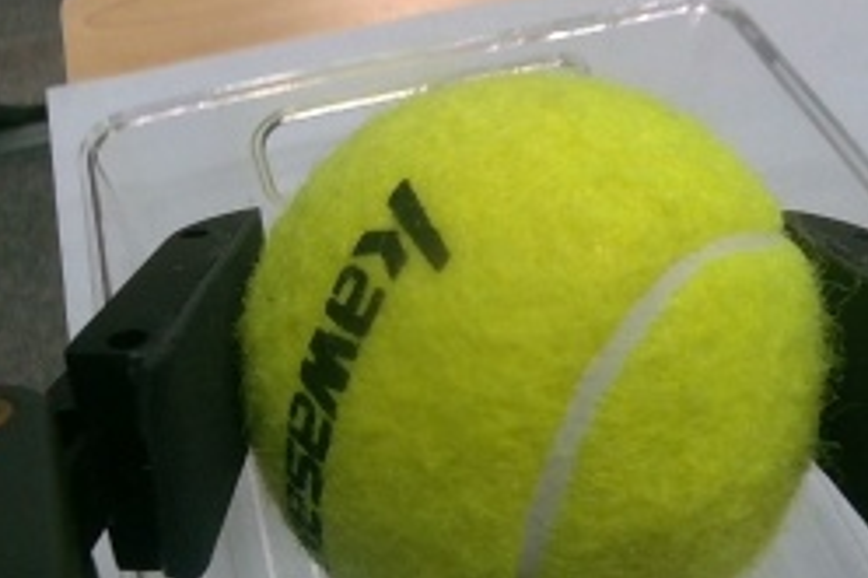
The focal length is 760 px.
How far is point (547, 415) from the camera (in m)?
0.07
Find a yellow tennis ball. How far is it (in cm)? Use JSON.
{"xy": [516, 366], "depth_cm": 7.1}
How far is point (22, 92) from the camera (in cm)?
120.8
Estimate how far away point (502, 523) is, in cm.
7.5
